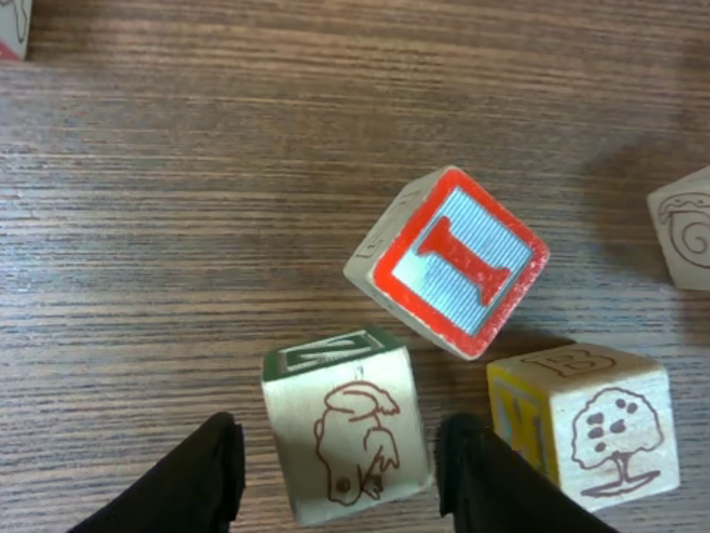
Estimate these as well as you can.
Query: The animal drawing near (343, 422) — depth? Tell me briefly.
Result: About 4 in from the camera.
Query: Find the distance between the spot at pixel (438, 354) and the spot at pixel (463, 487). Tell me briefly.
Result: It's about 2 in.
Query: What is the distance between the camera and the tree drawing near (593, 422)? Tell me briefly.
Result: Around 4 in.
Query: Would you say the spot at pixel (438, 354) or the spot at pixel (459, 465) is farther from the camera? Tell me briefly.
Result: That's the spot at pixel (438, 354).
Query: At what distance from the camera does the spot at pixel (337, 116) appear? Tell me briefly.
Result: Its depth is about 5 in.
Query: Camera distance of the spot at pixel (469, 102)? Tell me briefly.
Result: About 5 in from the camera.
